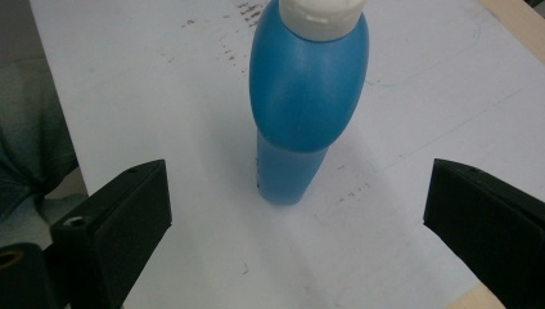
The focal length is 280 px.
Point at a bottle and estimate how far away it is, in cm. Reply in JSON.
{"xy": [302, 110], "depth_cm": 11.5}
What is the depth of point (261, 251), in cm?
24.4
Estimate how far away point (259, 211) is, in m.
0.256
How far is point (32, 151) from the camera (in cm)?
43.0
